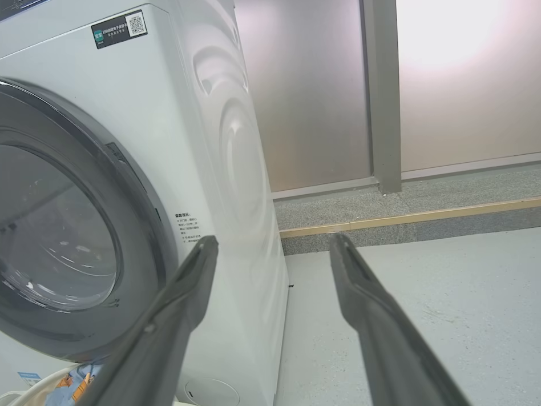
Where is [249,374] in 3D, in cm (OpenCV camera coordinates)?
(-4.1, 32.0, 52.1)

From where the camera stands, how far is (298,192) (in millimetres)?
1381

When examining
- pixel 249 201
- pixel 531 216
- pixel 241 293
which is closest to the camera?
pixel 241 293

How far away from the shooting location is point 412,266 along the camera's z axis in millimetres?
950

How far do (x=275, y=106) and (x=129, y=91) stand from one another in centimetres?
99.0

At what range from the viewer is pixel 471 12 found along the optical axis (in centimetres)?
103.9

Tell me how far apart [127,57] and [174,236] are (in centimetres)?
24.6

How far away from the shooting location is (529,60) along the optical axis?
1074mm

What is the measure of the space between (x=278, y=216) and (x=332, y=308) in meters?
0.523

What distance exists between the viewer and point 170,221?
419 mm

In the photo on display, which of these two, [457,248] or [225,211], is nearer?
[225,211]

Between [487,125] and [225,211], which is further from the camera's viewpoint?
[487,125]

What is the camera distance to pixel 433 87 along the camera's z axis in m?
1.162

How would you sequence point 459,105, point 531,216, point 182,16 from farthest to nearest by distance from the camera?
point 459,105
point 531,216
point 182,16

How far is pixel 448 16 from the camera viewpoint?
41.55 inches

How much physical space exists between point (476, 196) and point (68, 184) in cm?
127.4

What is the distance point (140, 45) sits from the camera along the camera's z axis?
336 mm

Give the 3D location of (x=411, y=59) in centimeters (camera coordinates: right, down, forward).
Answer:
(57.6, -58.9, 112.9)

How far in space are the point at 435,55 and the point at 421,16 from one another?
158mm

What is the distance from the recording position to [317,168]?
1.374 metres

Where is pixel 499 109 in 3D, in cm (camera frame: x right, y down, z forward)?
(97.3, -39.9, 115.9)

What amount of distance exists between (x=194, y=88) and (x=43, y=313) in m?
0.499

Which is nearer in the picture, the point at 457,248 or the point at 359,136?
the point at 457,248
